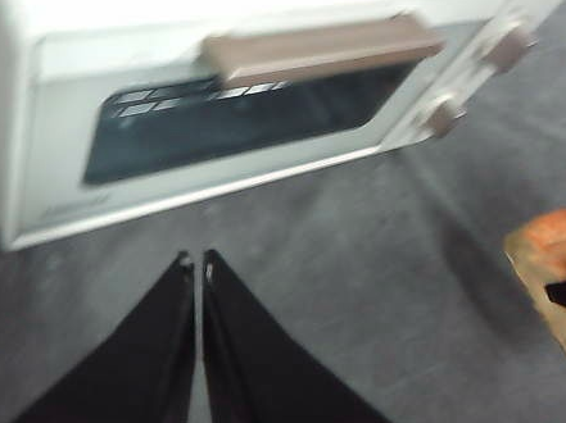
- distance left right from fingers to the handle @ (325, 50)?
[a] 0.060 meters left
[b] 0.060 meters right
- [b]
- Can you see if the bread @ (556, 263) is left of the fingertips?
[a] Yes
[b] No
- [b]
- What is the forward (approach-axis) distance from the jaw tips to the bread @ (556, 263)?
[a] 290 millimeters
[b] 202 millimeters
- [b]
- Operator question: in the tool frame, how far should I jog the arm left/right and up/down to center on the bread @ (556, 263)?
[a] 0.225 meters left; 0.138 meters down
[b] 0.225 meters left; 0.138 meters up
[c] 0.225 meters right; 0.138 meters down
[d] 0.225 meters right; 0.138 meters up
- [c]
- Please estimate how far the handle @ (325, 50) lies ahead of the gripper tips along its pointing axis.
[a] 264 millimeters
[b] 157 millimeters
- [b]
